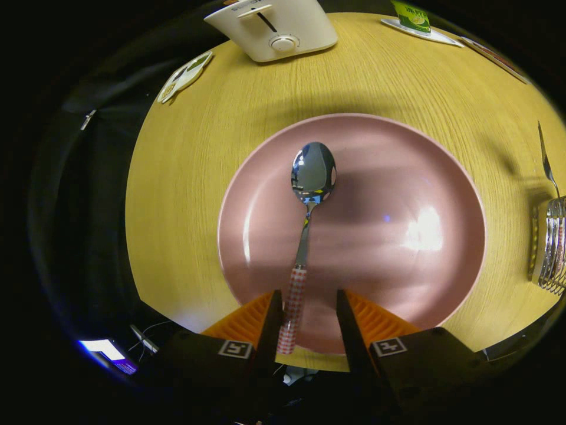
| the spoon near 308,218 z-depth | 0.144 m. |
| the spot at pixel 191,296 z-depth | 0.214 m. |
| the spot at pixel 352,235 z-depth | 0.135 m. |
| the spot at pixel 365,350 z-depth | 0.059 m. |
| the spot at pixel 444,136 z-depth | 0.106 m. |
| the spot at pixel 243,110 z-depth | 0.196 m. |
